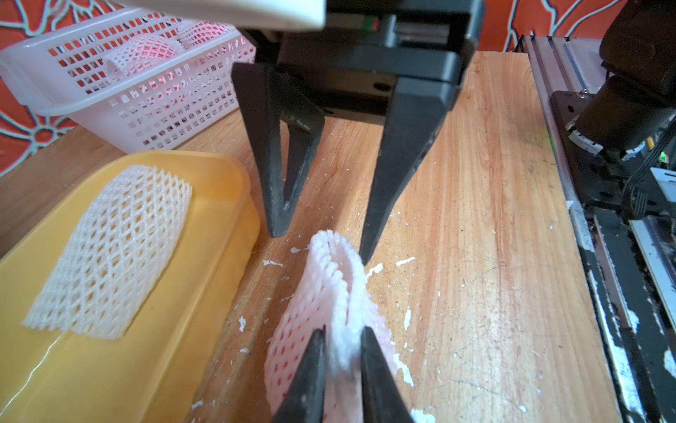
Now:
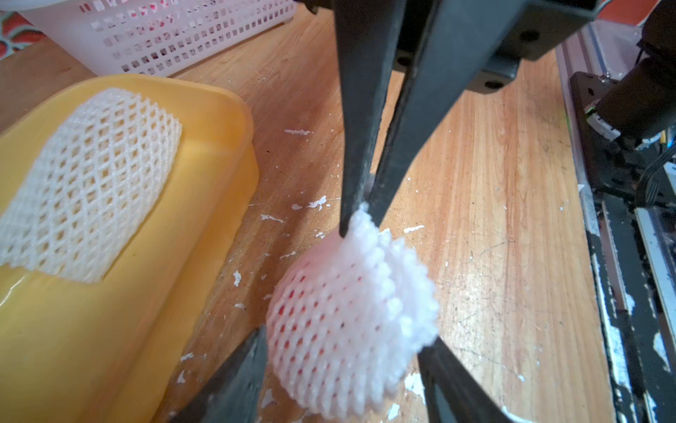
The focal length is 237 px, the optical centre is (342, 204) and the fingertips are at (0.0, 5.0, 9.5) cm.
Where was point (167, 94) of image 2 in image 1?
[178, 163]
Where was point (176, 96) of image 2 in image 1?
[185, 164]
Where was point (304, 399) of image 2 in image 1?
out of view
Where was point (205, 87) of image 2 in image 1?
[206, 155]
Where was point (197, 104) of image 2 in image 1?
[202, 168]
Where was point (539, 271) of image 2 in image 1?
[533, 294]
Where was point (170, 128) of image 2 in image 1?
[181, 191]
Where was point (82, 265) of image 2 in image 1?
[107, 323]
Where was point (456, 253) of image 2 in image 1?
[448, 282]
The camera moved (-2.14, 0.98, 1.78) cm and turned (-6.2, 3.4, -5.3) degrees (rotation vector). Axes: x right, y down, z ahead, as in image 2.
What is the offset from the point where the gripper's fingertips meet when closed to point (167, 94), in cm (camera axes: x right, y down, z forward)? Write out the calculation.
In image 1: (178, 163)
Lens distortion: small, but non-square pixels can throw off triangulation
Depth by eye ~ 20.2 cm
Right of the camera ~ -14.9 cm
Down from the camera ~ -8.8 cm
Offset = (right, down, depth) - fingertips = (-14.9, -8.8, 20.2) - (0.0, 5.0, 9.5) = (-14.9, -13.8, 10.7) cm
If I closed now, would that point be between the fingertips? no
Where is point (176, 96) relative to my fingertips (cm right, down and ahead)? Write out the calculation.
In image 1: (185, 164)
Lens distortion: small, but non-square pixels can throw off triangulation
Depth by eye ~ 20.3 cm
Right of the camera ~ -14.3 cm
Down from the camera ~ -8.6 cm
Offset = (right, down, depth) - fingertips = (-14.3, -8.6, 20.3) - (0.0, 5.0, 9.5) = (-14.3, -13.6, 10.8) cm
If I closed now, would that point be between the fingertips? no
